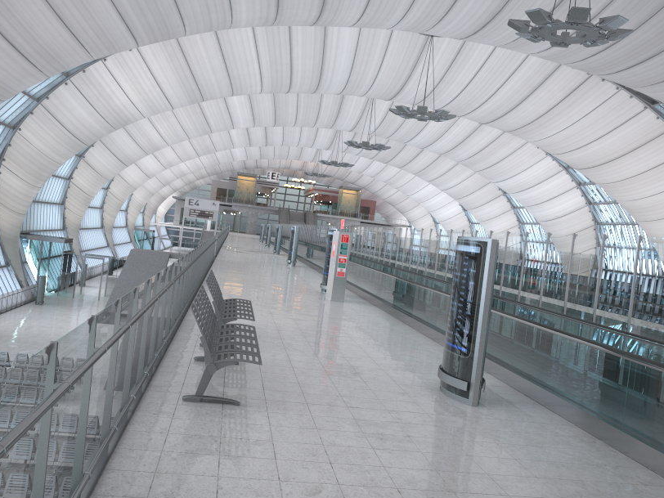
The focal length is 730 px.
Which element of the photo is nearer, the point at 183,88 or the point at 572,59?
the point at 572,59

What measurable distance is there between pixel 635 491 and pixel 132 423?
4.04 metres

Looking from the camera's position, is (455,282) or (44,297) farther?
(44,297)

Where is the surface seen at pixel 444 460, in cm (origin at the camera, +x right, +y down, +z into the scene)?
(92, 172, 591)

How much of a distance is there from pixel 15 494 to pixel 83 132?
46.8m

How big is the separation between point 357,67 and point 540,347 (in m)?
39.5

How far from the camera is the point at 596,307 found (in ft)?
35.3

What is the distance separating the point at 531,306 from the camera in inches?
488

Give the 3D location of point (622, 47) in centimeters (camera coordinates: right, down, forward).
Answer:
(1303, -905, 3200)

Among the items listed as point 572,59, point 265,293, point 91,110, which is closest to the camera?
point 265,293

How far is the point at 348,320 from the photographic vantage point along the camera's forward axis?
1482 cm

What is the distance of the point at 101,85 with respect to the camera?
43765mm

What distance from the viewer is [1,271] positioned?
4572cm

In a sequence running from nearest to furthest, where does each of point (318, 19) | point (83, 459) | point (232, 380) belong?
1. point (83, 459)
2. point (232, 380)
3. point (318, 19)

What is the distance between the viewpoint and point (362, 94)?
170 ft

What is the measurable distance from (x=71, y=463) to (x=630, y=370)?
5183mm

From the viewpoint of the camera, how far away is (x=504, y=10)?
30.7 meters

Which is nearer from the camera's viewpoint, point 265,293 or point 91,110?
point 265,293

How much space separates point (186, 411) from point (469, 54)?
41.5 meters

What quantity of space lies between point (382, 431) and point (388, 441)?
32cm

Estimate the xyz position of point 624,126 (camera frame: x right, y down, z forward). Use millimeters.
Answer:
(19400, -8137, 47486)

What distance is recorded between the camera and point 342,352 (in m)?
10.8

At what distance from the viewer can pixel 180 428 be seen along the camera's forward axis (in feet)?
19.6
